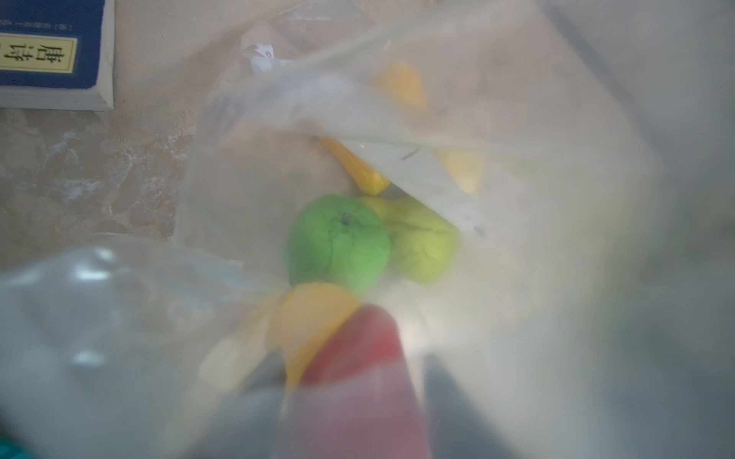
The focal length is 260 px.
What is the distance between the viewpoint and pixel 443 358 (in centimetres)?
23.8

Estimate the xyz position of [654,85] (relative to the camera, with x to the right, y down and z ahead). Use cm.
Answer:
(45.5, -19.1, 38.7)

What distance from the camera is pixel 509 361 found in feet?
0.84

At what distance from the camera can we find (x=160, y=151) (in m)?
0.20

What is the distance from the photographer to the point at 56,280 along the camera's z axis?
0.569 feet

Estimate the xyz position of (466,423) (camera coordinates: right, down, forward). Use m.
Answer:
(0.027, 0.045, 0.061)

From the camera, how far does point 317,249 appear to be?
6.60 inches

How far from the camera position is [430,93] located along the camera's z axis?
0.29 metres

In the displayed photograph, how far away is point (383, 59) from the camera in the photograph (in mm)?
276

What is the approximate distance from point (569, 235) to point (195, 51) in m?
0.43

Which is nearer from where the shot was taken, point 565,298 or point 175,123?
point 175,123

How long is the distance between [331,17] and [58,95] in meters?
0.23

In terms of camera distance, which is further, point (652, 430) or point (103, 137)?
point (652, 430)

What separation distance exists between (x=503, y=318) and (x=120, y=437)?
0.32 meters

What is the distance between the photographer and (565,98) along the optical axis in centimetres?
34.9

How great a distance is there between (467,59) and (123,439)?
0.46 m

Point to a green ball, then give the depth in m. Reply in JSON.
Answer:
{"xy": [338, 242], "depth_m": 0.167}

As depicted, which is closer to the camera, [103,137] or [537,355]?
[103,137]
